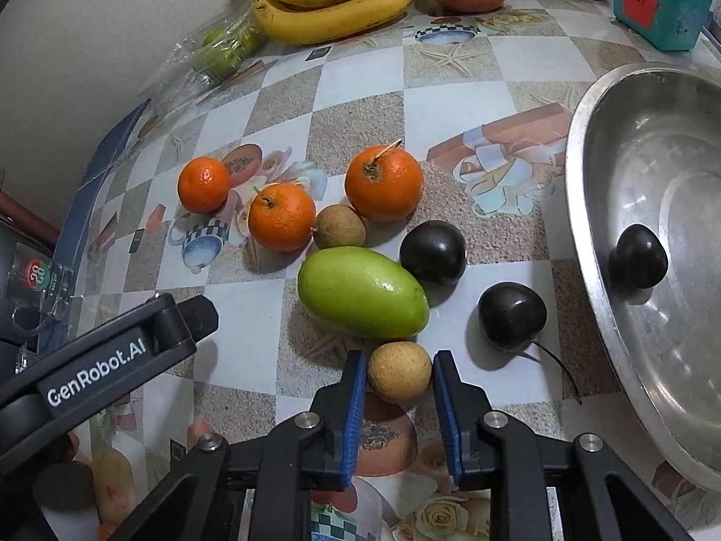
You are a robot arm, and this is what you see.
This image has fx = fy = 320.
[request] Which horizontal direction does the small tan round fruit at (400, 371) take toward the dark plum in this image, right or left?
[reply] Right
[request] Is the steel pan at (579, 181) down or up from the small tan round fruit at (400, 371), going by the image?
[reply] Up
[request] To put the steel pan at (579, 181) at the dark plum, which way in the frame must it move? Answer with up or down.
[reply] Down
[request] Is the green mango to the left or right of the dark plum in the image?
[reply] Left
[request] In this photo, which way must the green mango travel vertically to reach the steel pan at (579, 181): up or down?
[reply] Up
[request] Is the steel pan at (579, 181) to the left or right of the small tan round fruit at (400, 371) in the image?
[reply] Right
